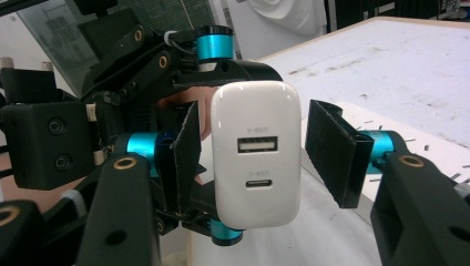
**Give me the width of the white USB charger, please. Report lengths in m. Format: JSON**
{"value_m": 0.027}

